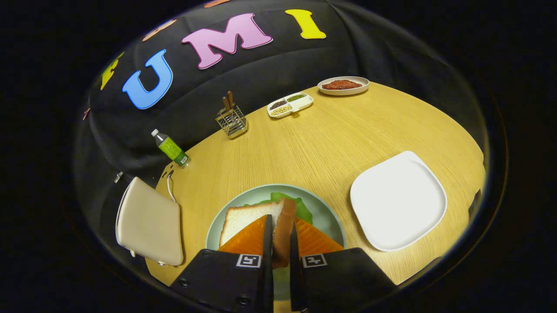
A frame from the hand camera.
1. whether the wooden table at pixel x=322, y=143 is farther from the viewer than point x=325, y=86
no
